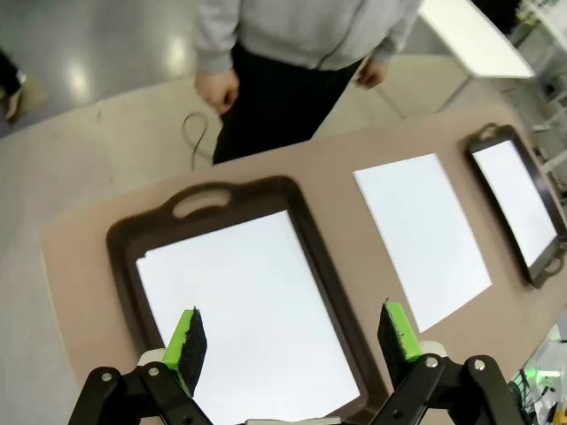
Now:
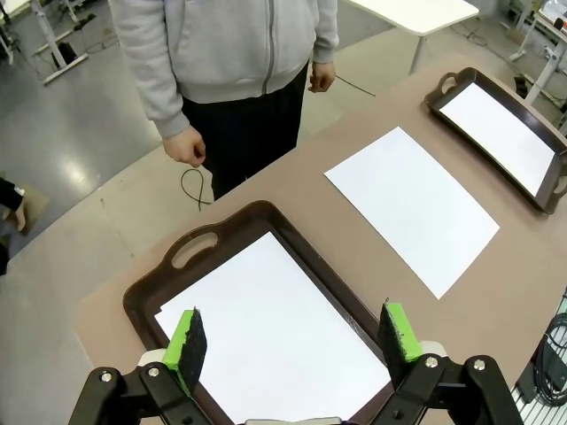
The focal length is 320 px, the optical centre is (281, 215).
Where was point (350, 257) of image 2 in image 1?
[354, 264]
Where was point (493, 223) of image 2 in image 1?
[487, 278]
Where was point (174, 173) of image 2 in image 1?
[178, 113]
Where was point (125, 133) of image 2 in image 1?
[144, 56]
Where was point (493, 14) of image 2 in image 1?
[533, 82]
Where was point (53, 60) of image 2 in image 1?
out of view
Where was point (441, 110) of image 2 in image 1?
[475, 154]
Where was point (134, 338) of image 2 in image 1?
[107, 279]
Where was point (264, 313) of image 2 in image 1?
[254, 294]
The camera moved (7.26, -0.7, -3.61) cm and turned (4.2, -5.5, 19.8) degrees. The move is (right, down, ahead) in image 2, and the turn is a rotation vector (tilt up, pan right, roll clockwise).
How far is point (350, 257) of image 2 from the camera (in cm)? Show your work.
Match in image 1: (354, 264)
Lens distortion: small
Corrected for the turn = (354, 264) rotated by (-4.2, 5.5, -19.8) degrees = (405, 255)
Shift in x = 405 - 350 = 55 px
Pixels from centre = 405 - 281 = 124 px
Depth = (focal length * move right - pixels from centre * move ahead) / shift = (320 * 7.26 - 124 * (-3.61)) / 55 = (2323.2 - (-447.64)) / 55 = 2770.84 / 55 = 50.4 cm
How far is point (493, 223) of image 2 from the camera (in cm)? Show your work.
Match in image 1: (487, 278)
Lens distortion: too large to triangulate
Estimated depth: about 52.1 cm
